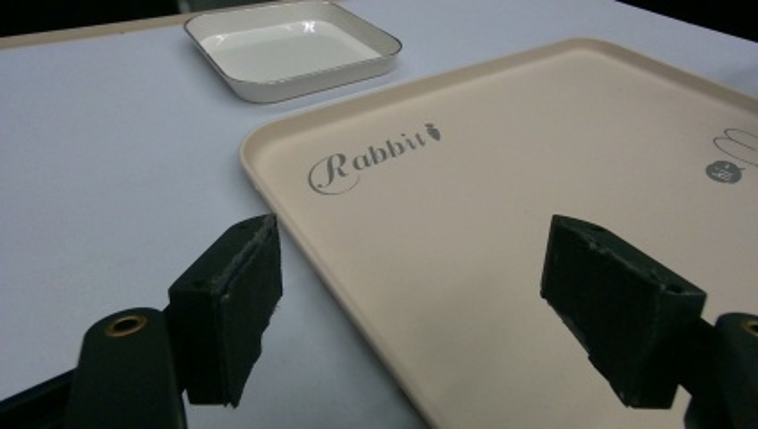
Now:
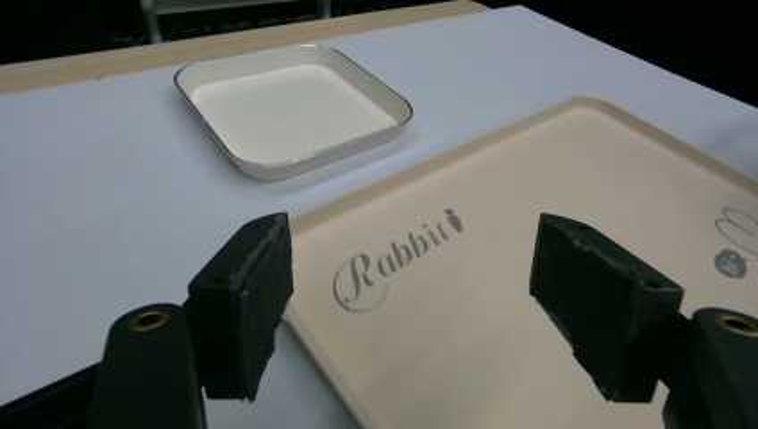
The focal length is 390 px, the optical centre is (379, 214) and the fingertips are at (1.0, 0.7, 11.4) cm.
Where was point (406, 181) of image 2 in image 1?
[389, 100]
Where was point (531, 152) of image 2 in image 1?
[521, 83]
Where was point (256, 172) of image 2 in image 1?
[250, 94]
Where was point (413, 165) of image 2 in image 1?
[395, 84]
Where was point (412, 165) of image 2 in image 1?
[393, 84]
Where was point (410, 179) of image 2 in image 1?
[392, 98]
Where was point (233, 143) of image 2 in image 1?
[230, 69]
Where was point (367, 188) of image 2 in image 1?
[348, 101]
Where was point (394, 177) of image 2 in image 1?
[375, 94]
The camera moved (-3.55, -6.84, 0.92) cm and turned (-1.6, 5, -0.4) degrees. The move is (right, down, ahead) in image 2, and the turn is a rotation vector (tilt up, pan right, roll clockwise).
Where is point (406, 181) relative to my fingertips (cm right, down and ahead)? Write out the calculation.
Match in image 1: (389, 100)
Lens distortion: small
With the camera's turn undone = (389, 100) rotated by (1.6, -5, 0.4) degrees = (356, 88)
Shift in y = 88 − 181 = -93 px
Pixels from centre = 88 − 214 = -126 px
Depth = (focal length × move down − pixels from centre × move ahead) ÷ shift = (390 × (-6.84) − (-126) × 0.92) ÷ (-93) = (-2667.6 − (-115.92)) ÷ (-93) = -2551.68 ÷ (-93) = 27.4 cm
Right of the camera = (x − centre x) × depth ÷ focal length = (406 − 379) × 27.4 ÷ 390 = 1.9 cm
Down from the camera = (y − centre y) × depth ÷ focal length = (181 − 214) × 27.4 ÷ 390 = -2.3 cm
Offset = (right, down, depth) − fingertips = (1.9, -2.3, 27.4) − (1.0, 0.7, 11.4) = (0.9, -3.0, 16.0) cm
Between the fingers? no
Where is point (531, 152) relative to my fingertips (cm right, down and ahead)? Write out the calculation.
Match in image 1: (521, 83)
Lens distortion: small
With the camera's turn undone = (521, 83) rotated by (1.6, -5, 0.4) degrees = (486, 75)
Shift in y = 75 − 152 = -77 px
Pixels from centre = 75 − 214 = -139 px
Depth = (focal length × move down − pixels from centre × move ahead) ÷ shift = (390 × (-6.84) − (-139) × 0.92) ÷ (-77) = (-2667.6 − (-127.88)) ÷ (-77) = -2539.72 ÷ (-77) = 33.0 cm
Right of the camera = (x − centre x) × depth ÷ focal length = (531 − 379) × 33.0 ÷ 390 = 12.9 cm
Down from the camera = (y − centre y) × depth ÷ focal length = (152 − 214) × 33.0 ÷ 390 = -5.2 cm
Offset = (right, down, depth) − fingertips = (12.9, -5.2, 33.0) − (1.0, 0.7, 11.4) = (11.9, -5.9, 21.6) cm
Between the fingers? no
